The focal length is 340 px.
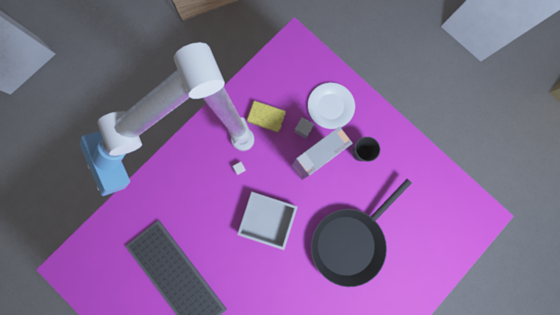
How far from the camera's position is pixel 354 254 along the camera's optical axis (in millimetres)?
1107

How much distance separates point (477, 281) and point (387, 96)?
1.12 meters

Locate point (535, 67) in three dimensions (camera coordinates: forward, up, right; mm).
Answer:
(2005, 532, 1507)

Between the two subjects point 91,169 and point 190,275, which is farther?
point 190,275

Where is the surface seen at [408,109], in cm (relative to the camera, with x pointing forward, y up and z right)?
(195.1, 27.8, 73.6)

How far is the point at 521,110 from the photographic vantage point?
197.0cm

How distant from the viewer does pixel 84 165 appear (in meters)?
1.86

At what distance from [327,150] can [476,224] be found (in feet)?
2.01

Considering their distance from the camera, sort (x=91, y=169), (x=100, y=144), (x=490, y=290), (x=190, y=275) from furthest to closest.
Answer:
(x=490, y=290) > (x=190, y=275) > (x=91, y=169) > (x=100, y=144)

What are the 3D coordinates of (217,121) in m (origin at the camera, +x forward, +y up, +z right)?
(1.152, 0.122, -0.210)

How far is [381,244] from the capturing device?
3.567 ft

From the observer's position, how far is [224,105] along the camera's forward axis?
65.4 centimetres

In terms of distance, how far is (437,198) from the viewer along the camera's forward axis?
1141 millimetres

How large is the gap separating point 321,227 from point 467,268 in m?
0.50

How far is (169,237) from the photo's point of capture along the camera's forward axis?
3.566ft

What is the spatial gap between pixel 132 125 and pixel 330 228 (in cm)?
74.1

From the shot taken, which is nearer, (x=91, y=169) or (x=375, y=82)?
(x=91, y=169)

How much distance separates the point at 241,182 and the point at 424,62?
1448 millimetres

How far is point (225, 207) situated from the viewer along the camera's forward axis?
1.12m

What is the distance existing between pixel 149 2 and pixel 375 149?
1.65 metres

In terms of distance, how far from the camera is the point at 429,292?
1.10 metres

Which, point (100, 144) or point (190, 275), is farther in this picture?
point (190, 275)

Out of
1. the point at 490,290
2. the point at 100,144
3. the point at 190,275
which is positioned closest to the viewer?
the point at 100,144
